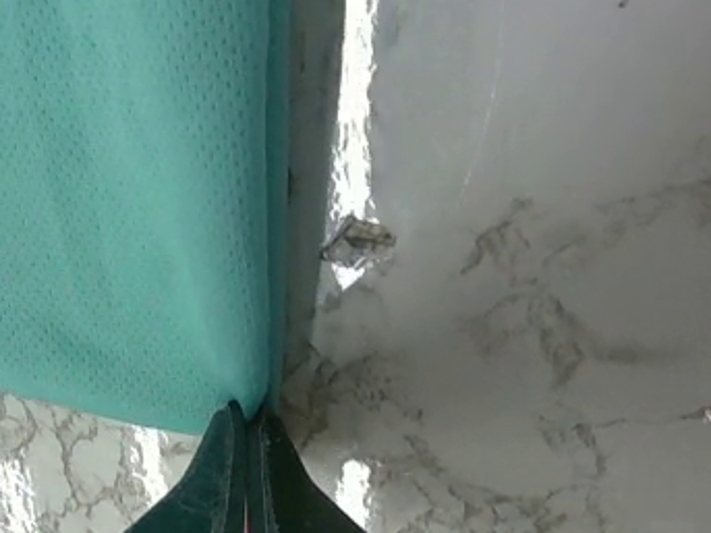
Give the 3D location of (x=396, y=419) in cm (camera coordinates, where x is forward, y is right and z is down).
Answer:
(13.8, 0.7, 2.6)

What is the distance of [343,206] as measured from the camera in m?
0.13

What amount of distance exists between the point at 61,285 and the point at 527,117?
8.7 centimetres

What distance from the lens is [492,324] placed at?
0.409 ft

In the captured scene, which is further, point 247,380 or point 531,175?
point 247,380

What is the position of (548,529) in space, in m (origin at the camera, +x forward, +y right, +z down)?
(0.135, 0.032, 0.044)

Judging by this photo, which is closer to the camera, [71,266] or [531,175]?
[531,175]

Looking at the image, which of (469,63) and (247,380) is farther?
(247,380)

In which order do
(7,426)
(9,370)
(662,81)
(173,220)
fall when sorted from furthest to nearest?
(7,426), (9,370), (173,220), (662,81)

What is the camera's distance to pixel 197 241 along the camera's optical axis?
0.414 feet

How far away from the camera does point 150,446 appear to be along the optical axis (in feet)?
0.54

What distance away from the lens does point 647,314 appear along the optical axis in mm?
115

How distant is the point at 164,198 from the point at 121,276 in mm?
21

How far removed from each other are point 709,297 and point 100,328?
10.0 centimetres

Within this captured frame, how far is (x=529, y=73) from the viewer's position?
0.356 feet

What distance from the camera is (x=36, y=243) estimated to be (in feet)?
0.47

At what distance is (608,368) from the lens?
120 millimetres

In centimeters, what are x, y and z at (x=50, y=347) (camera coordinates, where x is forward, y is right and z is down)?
(15.2, -5.9, 1.6)

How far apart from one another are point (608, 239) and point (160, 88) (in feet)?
0.22

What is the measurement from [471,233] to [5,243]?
8.6cm

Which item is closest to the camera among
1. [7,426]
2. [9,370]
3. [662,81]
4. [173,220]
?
[662,81]

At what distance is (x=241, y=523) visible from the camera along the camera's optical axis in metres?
0.09
